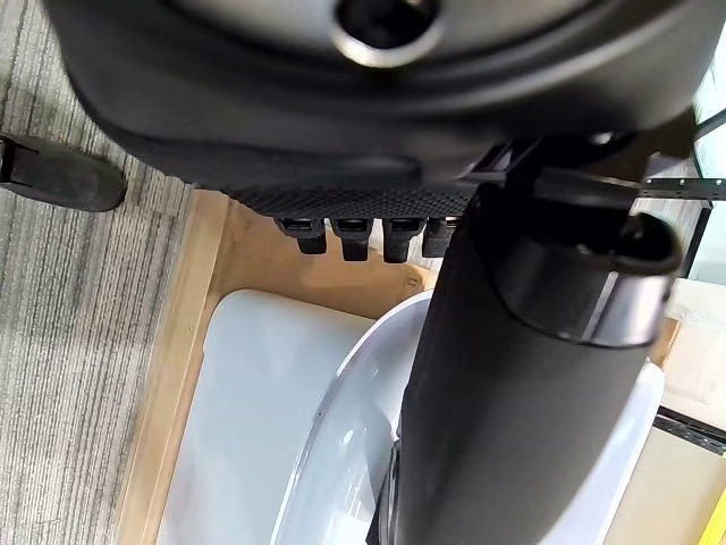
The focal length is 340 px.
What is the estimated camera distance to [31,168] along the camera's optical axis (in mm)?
393

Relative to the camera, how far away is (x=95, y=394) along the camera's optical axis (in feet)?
1.60

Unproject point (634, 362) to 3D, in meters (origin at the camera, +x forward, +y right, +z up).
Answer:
(0.064, 0.047, -0.014)

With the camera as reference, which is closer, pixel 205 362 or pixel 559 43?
pixel 559 43

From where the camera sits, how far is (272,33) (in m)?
0.04

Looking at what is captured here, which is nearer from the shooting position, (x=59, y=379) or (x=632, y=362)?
(x=632, y=362)

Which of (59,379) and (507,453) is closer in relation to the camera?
(507,453)

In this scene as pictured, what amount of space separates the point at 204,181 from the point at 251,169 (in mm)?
12

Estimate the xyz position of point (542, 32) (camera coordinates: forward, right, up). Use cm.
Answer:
(4.2, 2.0, 3.2)

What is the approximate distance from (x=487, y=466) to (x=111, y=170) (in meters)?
0.57

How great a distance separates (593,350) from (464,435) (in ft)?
0.11

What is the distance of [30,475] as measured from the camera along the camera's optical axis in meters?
0.46

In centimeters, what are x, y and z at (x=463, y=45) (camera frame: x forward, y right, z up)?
(4.4, 1.1, 3.1)

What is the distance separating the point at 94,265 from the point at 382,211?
21.11 inches

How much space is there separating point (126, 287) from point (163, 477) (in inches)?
10.19

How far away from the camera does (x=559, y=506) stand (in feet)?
0.26

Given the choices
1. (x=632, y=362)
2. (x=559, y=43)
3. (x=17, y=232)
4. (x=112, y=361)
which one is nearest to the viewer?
(x=559, y=43)

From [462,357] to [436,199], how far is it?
36 mm

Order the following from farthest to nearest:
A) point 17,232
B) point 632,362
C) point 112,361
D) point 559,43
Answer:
point 112,361, point 17,232, point 632,362, point 559,43

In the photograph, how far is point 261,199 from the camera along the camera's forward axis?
8.1 cm

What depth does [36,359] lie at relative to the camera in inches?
17.48

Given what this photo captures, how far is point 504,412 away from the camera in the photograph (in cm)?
7.1

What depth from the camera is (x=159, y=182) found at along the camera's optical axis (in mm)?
487
